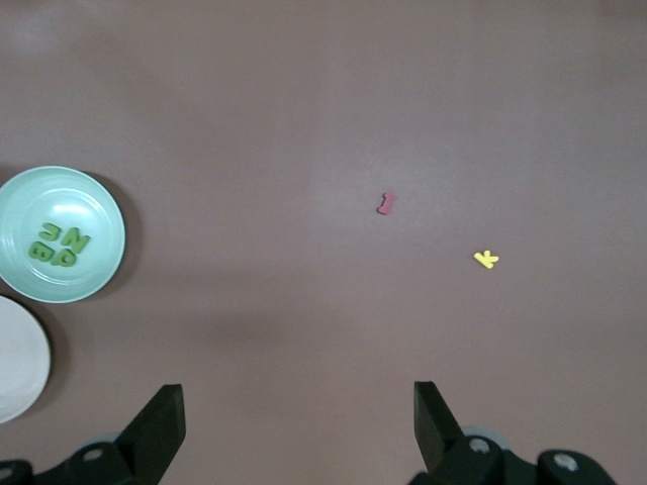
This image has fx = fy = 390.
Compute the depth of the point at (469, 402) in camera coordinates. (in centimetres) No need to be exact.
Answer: Estimated at 62 cm.
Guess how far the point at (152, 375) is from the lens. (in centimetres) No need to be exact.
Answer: I'd say 60 cm.
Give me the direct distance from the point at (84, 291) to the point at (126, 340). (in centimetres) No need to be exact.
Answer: Somewhere around 10 cm.
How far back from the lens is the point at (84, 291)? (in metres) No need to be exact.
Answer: I'd say 0.57 m.
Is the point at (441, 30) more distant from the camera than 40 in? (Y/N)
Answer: N
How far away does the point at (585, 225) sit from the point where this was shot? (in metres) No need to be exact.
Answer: 0.61 m, roughly.
